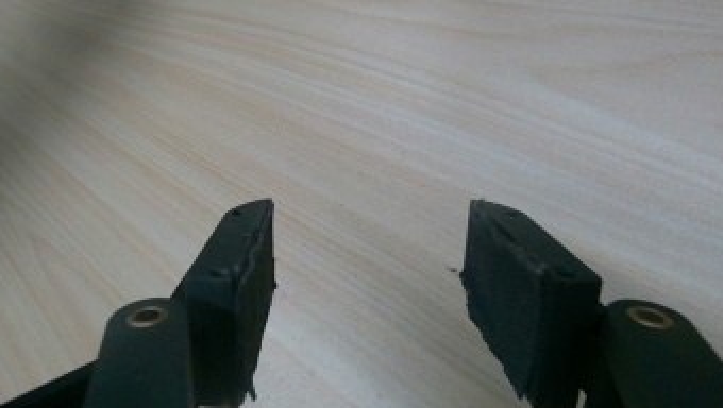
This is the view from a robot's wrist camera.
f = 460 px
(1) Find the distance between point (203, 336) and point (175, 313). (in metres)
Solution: Around 0.007 m
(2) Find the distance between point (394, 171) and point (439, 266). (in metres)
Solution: Around 0.042 m
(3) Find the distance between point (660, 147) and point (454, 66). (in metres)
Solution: Around 0.078 m
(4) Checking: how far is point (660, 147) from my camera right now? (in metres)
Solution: Around 0.152 m
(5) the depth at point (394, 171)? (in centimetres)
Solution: Around 18.1 cm
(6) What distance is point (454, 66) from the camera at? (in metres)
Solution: Around 0.190 m
